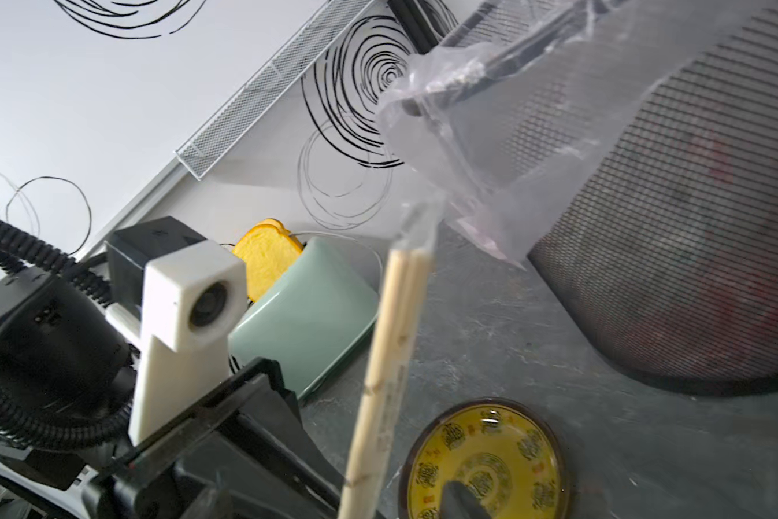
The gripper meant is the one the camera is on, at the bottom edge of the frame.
To line the gripper up with the yellow dish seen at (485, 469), it needs to move 0.13m to the right.
